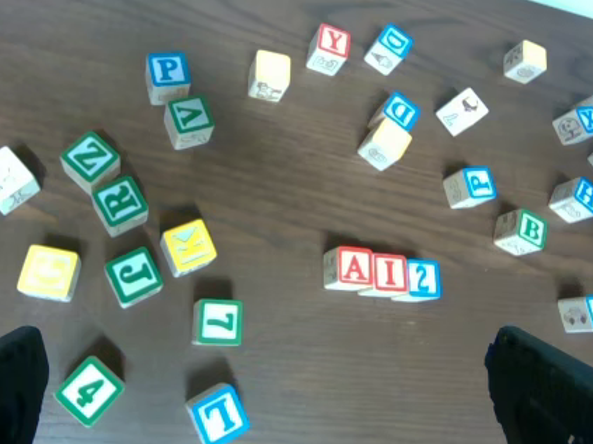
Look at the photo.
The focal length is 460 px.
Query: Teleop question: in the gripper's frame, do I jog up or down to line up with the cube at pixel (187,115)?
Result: Down.
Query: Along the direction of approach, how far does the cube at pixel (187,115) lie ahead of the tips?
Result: Approx. 10.6 inches.
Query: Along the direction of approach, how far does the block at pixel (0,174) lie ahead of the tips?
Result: Approx. 8.0 inches.
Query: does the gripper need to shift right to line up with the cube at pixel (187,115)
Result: No.
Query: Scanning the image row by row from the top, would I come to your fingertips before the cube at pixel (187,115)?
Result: No.
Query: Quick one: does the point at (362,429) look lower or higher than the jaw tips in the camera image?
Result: Lower.
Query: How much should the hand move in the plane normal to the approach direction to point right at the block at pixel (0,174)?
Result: Left by 6.8 inches / down by 1.9 inches.
